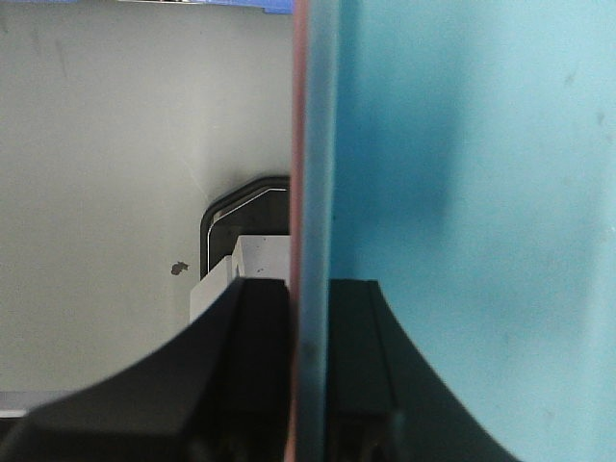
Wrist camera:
From where the picture was taken, the salmon pink box at pixel (298, 144) is about 9.9 cm away.
Relative to the camera, the light blue box at pixel (463, 193) sits at a depth of 15.5 cm.
Measured from the camera, point (192, 260) is 107.9 cm away.
The depth of point (355, 244) is 15.7 cm.
Comparing how far point (520, 397) and point (207, 234) are from the camera, the farther is point (207, 234).
When point (523, 245) and point (73, 341) are compared by distance to the camera, the closer is point (523, 245).
